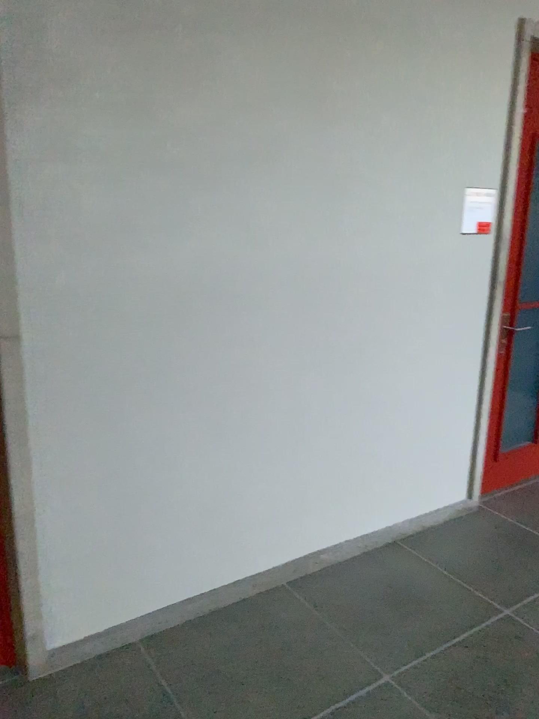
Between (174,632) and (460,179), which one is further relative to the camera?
(460,179)

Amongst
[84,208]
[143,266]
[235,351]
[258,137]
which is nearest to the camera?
[84,208]

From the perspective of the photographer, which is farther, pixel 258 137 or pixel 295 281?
pixel 295 281

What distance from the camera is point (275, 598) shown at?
251 centimetres

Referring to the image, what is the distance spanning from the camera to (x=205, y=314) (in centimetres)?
219

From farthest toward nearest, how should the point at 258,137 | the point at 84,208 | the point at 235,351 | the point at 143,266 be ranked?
the point at 235,351 → the point at 258,137 → the point at 143,266 → the point at 84,208

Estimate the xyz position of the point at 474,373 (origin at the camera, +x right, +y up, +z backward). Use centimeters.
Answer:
(109, -12, -314)

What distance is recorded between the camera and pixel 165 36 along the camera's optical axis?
1891mm

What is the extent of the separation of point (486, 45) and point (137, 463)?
236 cm

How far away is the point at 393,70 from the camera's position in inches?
95.4

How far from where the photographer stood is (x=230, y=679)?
2.07m

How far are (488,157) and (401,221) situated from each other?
2.08ft

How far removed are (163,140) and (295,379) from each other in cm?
107

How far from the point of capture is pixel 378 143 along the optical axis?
2465mm

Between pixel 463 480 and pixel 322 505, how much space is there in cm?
100

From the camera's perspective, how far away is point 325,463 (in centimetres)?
269

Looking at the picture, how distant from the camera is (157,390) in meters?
2.14

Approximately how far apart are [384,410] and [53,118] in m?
1.87

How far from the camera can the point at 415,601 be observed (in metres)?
2.50

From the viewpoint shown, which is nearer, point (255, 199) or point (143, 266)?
point (143, 266)

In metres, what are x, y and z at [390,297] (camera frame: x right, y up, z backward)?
(0.55, 0.24, -2.69)

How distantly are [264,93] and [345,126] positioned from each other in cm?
39

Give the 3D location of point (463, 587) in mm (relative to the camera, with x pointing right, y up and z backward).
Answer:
(851, -1028, -2604)
